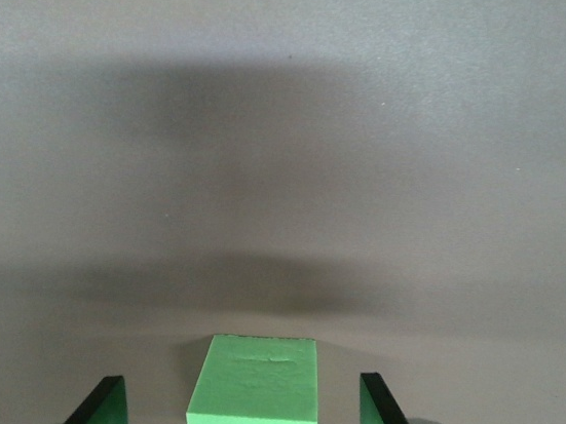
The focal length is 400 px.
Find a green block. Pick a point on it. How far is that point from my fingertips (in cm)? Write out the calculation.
Where the fingertips would meet: at (244, 379), depth ≈ 16.4 cm
Green block: at (256, 402), depth ≈ 18.9 cm
Ahead = object depth - fingertip depth = 18.9 - 16.4 = 2.5 cm
Right of the fingertips ≈ 0.4 cm
Down from the fingertips ≈ 2.0 cm
Total distance = √(ahead² + right² + down²) = √(2.5² + 0.4² + 2.0²) = 3.2 cm
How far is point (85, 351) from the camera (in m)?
0.24
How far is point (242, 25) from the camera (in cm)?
17.0
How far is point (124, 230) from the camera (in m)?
0.21
